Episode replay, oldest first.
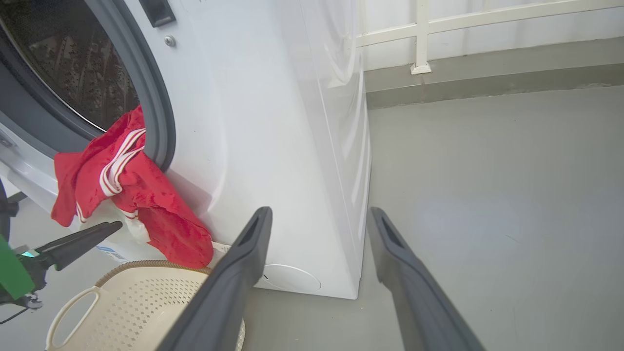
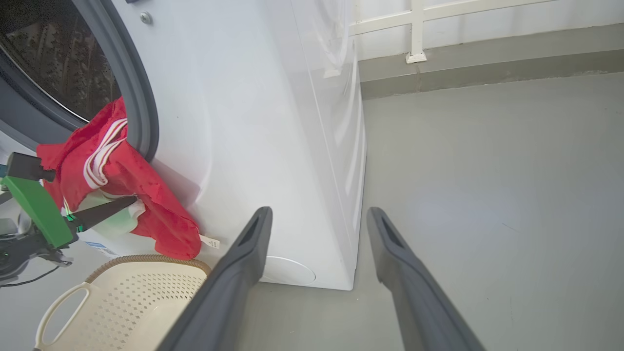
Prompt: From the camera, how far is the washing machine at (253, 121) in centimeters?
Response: 18.2cm

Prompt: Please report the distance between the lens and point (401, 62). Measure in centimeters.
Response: 84.2cm

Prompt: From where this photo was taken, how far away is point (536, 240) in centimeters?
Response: 39.2cm

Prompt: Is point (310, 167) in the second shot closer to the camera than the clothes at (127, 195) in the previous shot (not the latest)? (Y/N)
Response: Y

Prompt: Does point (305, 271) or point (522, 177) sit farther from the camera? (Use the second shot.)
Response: Point (522, 177)

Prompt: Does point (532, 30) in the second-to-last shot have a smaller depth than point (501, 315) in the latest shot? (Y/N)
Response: N

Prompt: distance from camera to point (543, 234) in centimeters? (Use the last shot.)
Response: 39.6cm

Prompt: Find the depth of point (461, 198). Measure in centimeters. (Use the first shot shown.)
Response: 51.1cm

